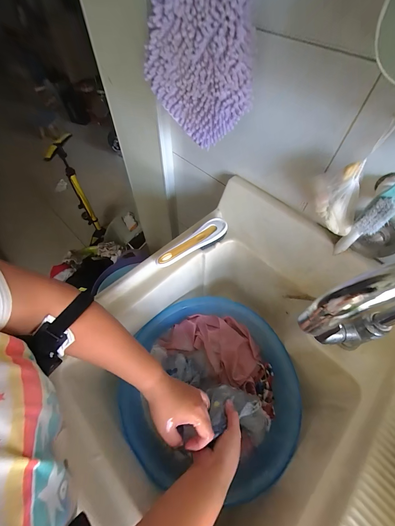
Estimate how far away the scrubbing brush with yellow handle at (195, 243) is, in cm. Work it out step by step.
Opposite edges: (161, 267), (224, 221)
Physical size ≈ 18.1 cm
Size in the image = √((224 − 161)² + (267 − 221)²) = 78 px
Focal length ≈ 220 px
Depth = focal length × physical size / size in the image = 220 × 18.1 / 78 = 51.1 cm
